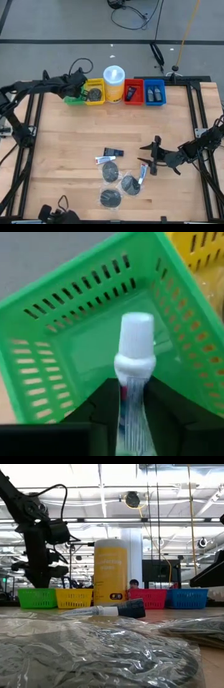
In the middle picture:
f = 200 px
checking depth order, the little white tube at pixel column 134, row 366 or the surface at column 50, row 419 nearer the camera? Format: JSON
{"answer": "little white tube at pixel column 134, row 366"}

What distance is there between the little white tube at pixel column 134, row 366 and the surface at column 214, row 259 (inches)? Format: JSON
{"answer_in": 4.4}

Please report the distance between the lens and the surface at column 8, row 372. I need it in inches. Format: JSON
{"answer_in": 4.1}

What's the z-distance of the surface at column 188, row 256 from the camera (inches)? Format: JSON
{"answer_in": 5.3}

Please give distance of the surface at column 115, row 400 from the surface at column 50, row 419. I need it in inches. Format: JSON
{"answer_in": 2.3}

